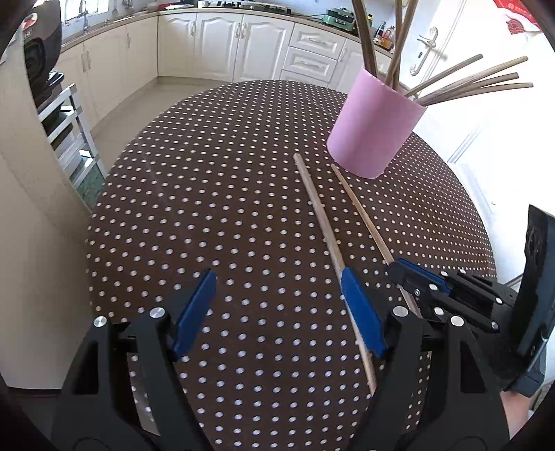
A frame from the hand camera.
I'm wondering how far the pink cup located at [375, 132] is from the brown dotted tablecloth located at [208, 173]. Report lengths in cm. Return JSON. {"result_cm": 16.1}
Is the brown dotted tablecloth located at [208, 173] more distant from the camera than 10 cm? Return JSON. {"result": true}
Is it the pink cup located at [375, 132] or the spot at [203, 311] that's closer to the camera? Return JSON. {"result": "spot at [203, 311]"}
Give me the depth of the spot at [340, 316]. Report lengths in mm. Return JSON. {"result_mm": 138}
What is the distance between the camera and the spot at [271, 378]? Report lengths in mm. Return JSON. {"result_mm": 107}
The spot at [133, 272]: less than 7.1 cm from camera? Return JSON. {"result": false}
